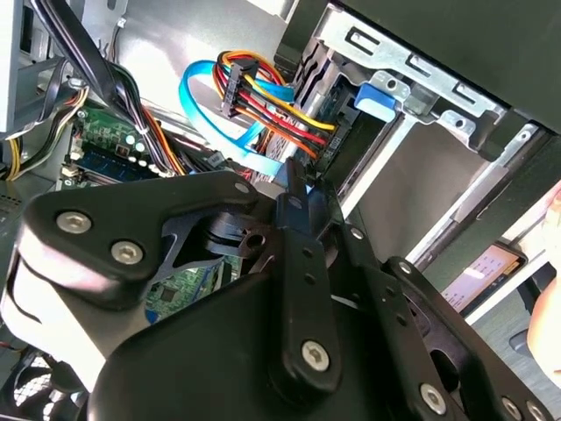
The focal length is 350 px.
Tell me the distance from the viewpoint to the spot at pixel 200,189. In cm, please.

10.0 centimeters

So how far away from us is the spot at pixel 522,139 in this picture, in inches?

5.6 inches

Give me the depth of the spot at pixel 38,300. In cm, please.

7.2 centimeters

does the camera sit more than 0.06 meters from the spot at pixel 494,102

yep

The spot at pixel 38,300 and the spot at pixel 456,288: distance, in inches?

17.1 inches

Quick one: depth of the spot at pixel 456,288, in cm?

41.0 centimeters

